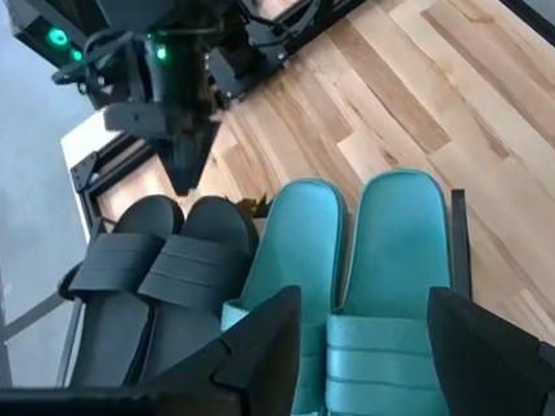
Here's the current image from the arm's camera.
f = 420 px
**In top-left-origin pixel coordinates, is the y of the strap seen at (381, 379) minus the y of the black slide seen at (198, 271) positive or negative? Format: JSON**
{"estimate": "positive"}

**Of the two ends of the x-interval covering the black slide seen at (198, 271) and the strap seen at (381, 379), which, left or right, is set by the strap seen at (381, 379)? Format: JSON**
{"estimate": "right"}

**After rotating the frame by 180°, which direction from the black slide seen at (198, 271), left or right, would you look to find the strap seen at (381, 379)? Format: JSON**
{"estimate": "left"}

